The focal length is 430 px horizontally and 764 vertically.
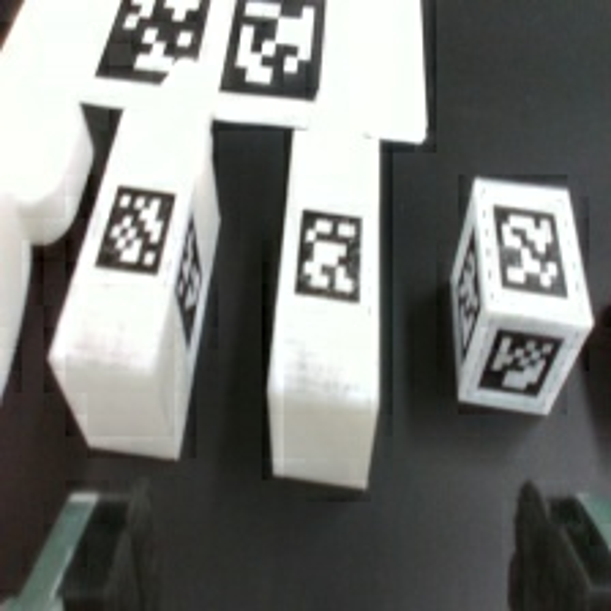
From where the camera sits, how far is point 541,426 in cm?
14.7

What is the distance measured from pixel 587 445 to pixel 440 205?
0.073 m

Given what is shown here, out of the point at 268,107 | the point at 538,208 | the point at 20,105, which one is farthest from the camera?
the point at 268,107

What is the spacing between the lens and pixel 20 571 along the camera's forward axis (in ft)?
0.426

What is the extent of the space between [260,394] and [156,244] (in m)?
0.045

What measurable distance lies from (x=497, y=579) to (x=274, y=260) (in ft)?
0.326

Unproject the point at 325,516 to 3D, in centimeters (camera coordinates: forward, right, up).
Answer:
(13.6, 0.5, -3.8)

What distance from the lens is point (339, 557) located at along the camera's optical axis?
0.131 metres

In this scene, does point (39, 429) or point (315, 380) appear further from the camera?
point (39, 429)

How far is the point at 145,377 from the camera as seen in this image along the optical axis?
0.121 meters

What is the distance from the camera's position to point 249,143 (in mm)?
195

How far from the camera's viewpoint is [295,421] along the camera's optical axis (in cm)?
12.3

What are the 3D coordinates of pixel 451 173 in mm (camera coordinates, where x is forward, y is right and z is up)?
(189, 62, 31)

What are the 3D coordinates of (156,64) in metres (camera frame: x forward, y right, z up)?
(0.214, -0.076, 0.066)

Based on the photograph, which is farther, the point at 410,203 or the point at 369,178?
the point at 410,203

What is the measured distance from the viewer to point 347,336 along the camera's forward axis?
12.3 centimetres

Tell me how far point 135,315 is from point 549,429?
135 millimetres

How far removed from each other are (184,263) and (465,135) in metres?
0.131

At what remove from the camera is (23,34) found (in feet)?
0.732

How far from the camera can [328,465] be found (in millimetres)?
133

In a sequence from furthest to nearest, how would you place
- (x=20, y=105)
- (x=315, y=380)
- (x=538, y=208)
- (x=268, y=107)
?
(x=268, y=107), (x=20, y=105), (x=538, y=208), (x=315, y=380)

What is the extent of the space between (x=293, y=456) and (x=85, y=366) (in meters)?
0.061

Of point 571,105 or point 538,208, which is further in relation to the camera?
point 571,105
